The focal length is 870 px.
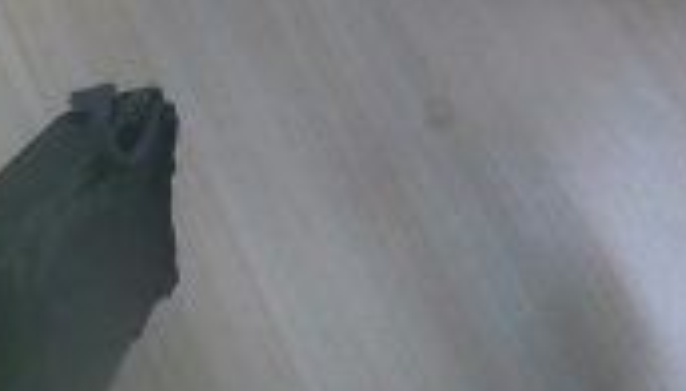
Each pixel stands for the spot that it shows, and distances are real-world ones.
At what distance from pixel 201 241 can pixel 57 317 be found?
0.09 meters

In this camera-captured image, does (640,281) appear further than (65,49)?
No

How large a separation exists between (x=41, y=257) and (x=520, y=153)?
106 mm

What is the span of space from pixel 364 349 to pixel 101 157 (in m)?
0.08

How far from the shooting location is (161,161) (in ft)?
0.28

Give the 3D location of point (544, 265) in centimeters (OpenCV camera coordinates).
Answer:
(3.5, 1.2, 15.1)

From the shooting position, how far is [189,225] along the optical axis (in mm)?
159

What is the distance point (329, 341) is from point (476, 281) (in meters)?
0.03

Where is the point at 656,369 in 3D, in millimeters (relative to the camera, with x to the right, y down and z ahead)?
(52, 29, 146)

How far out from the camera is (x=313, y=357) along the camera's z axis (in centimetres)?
15.2

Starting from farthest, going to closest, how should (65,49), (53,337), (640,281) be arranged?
1. (65,49)
2. (640,281)
3. (53,337)

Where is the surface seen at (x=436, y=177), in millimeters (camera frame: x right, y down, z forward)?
(17, -3, 156)

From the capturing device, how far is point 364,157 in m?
0.16

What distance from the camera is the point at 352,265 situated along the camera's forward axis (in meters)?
0.15

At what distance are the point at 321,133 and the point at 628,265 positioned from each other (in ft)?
0.19

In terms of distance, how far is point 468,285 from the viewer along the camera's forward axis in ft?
0.50

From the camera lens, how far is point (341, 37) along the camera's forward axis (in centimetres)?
16.4

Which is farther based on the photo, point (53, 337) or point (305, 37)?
point (305, 37)

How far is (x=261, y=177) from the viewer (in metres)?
0.16

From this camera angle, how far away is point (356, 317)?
153 millimetres

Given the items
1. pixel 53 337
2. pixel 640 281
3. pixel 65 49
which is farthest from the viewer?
pixel 65 49

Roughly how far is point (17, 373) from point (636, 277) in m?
0.11
